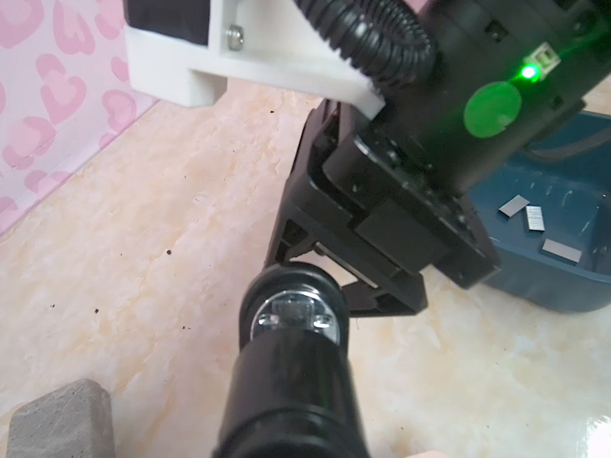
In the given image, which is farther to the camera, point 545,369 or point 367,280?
point 545,369

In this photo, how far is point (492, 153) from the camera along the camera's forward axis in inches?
4.57

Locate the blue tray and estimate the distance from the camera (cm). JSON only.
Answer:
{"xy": [581, 285], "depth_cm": 24.0}

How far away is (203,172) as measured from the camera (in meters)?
0.453

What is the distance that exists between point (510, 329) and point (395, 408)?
0.110 meters

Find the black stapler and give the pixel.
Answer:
(289, 371)

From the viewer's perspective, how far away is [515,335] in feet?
0.913

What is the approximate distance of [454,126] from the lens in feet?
0.365

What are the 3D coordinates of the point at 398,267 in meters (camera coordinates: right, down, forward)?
(0.030, 0.012, 0.117)

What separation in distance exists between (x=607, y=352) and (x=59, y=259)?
533mm

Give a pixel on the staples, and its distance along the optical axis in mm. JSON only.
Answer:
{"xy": [514, 206], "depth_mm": 344}

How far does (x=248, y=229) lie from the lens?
382mm

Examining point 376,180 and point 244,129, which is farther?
point 244,129

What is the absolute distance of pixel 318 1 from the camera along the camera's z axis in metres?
0.084

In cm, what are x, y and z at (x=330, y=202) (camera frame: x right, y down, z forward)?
(0.7, -0.7, 10.9)

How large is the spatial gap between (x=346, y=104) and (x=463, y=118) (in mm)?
36

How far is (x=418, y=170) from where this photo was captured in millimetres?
117

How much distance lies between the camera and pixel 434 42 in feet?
0.353

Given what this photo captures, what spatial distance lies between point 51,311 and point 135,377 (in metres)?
0.138
